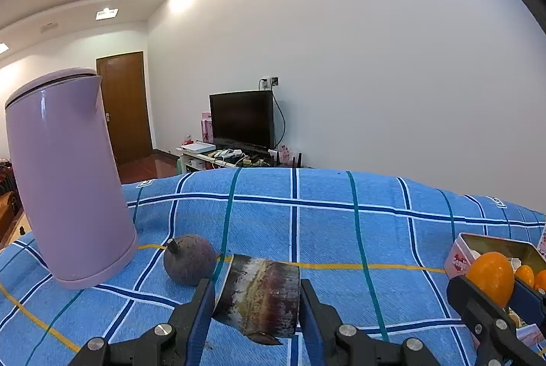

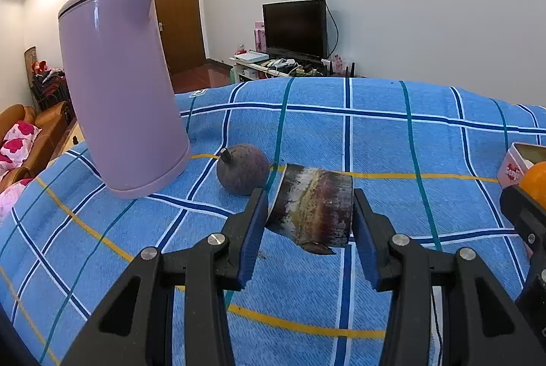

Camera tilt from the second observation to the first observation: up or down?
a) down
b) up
b
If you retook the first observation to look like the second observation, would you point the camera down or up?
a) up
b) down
b
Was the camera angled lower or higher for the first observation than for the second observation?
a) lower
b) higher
b
